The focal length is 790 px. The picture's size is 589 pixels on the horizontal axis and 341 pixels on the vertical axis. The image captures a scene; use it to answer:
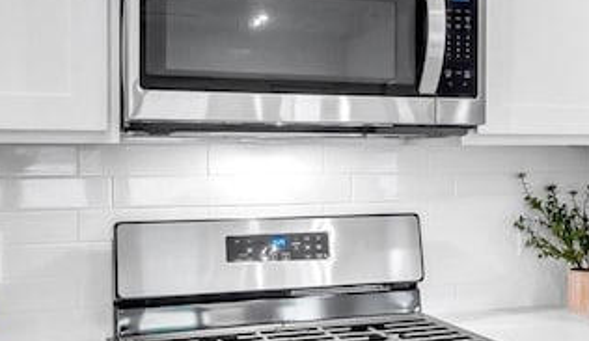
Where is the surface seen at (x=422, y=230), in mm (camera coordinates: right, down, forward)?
(343, 160, 2109)

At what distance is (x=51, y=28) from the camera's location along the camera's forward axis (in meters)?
1.50

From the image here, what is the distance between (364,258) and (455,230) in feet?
1.03

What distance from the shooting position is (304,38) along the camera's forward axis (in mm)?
1596

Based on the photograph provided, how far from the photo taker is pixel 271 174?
1961 mm

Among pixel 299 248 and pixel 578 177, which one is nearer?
pixel 299 248

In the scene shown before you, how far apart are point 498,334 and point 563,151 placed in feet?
2.11

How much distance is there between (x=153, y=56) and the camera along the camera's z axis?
1.48 metres

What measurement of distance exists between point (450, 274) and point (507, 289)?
0.64 ft

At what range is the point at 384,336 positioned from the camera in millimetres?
1781

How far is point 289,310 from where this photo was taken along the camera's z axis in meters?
1.92

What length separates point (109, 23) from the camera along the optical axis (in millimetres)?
1531

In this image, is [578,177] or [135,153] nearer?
[135,153]

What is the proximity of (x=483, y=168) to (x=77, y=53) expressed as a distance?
1.17 m

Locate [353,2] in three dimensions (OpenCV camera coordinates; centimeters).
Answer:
(12, -35, 163)

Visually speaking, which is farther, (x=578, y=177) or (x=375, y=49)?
(x=578, y=177)

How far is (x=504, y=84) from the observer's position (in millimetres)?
1822

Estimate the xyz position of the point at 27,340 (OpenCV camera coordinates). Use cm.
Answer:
(-60, 38, 177)

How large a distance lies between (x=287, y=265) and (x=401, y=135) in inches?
16.6

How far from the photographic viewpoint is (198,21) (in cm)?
152

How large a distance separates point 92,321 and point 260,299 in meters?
0.39
